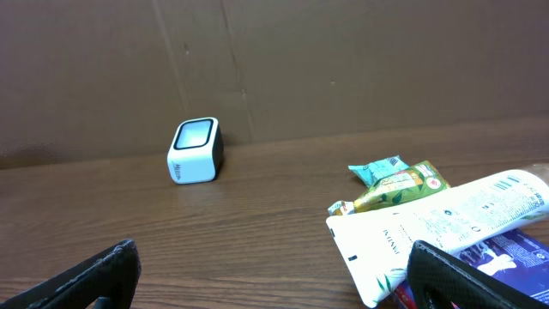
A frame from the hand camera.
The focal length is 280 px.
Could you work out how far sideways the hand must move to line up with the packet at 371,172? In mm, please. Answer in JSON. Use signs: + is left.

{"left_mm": -143}

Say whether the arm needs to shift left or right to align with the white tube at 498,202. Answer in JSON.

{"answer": "right"}

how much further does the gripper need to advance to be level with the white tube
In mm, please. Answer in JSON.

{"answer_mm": 125}

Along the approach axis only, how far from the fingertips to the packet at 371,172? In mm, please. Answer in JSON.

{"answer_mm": 289}

